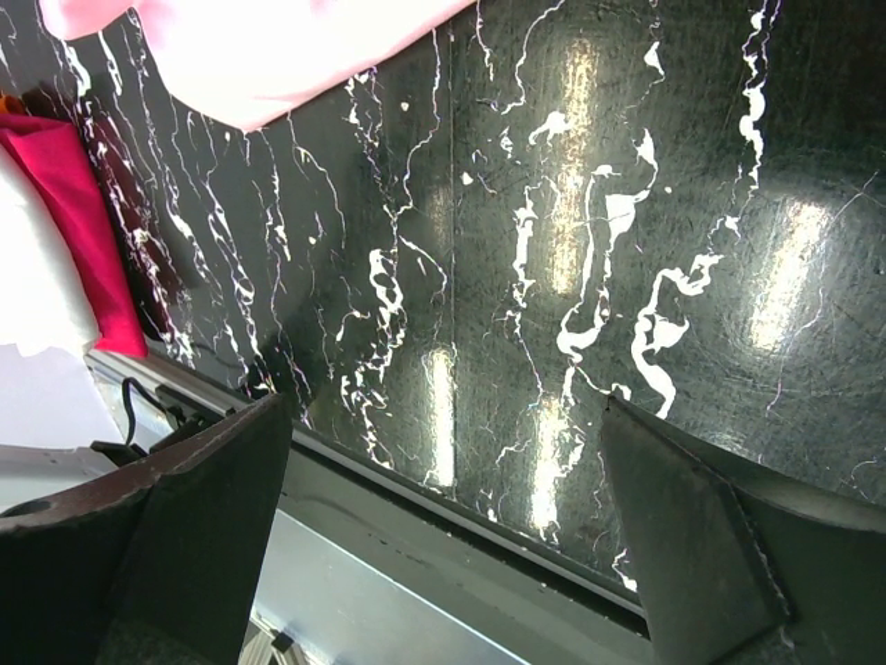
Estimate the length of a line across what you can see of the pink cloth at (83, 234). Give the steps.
Physical span: about 24.5 cm
Edge pixels: (29, 117), (140, 355)
Span in pixels = sqrt((140 - 29)^2 + (355 - 117)^2) = 263 px
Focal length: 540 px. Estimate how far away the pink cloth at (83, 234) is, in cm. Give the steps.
Distance = focal length * physical span / span in pixels = 540 * 24.5 / 263 = 50.3 cm
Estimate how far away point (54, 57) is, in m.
0.434
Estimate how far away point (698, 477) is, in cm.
9.1
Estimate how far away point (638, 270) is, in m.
0.250
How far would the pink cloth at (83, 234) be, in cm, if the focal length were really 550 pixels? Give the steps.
Distance = focal length * physical span / span in pixels = 550 * 24.5 / 263 = 51.2 cm
